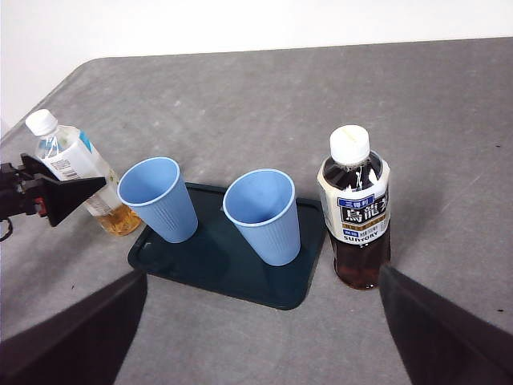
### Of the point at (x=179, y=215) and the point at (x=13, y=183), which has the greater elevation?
point at (x=13, y=183)

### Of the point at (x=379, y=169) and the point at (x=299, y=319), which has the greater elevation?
point at (x=379, y=169)

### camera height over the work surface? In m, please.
0.408

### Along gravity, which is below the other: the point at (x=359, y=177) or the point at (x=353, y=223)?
point at (x=353, y=223)

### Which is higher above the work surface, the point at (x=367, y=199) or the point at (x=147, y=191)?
point at (x=367, y=199)

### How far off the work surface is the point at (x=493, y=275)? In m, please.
0.000

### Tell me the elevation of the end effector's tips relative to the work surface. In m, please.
0.298

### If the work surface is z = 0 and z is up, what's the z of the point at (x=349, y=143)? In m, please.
0.204

